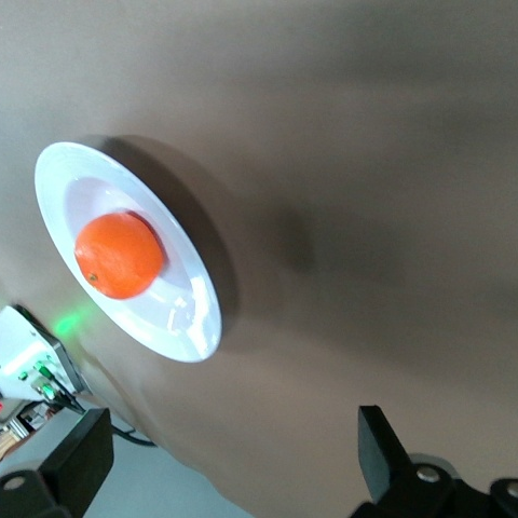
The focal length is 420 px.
Determine the physical width of the orange. Answer: around 7.0 centimeters
Checking: how far is the orange from my camera right now? Answer: around 33.2 centimeters
What's the distance to the plate from the camera position? Answer: around 37.4 centimeters
